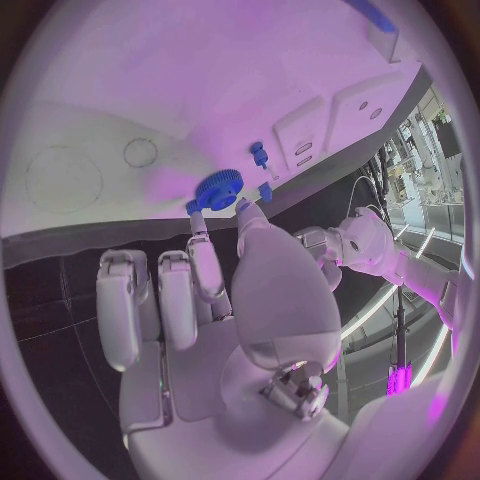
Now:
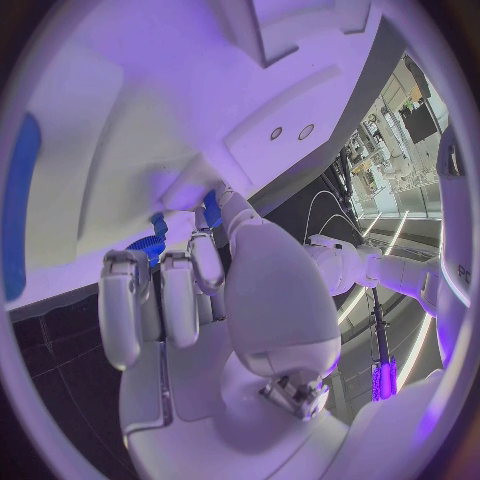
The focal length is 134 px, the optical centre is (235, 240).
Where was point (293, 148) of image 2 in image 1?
[361, 125]
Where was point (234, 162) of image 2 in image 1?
[328, 119]
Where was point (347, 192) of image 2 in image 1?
[383, 189]
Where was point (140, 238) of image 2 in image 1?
[227, 167]
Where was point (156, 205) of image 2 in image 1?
[267, 129]
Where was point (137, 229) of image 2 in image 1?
[235, 151]
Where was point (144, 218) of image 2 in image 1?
[250, 139]
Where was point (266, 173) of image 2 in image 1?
[337, 142]
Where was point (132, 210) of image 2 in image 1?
[251, 120]
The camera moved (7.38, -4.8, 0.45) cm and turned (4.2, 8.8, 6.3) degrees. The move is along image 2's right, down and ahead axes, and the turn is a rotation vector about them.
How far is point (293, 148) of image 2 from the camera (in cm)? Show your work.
Same point in image 1: (361, 125)
Lens distortion: too large to triangulate
Estimated depth ≈ 14.5 cm
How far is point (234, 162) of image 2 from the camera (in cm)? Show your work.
Same point in image 1: (328, 119)
Lens distortion: too large to triangulate
Estimated depth ≈ 12.2 cm
